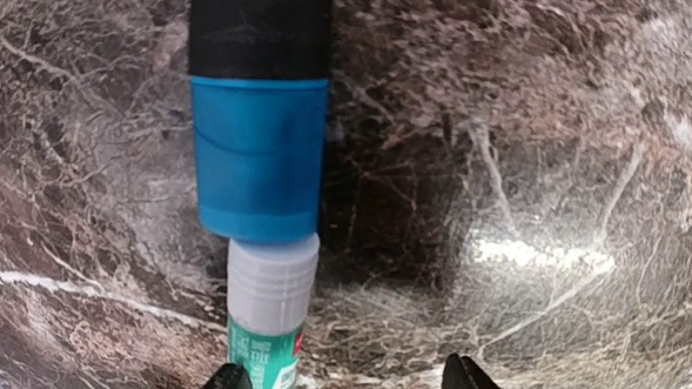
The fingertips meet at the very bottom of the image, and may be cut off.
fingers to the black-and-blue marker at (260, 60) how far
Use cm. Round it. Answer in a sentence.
It's 8 centimetres.
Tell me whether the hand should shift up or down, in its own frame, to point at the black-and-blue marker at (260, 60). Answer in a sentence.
Go up.
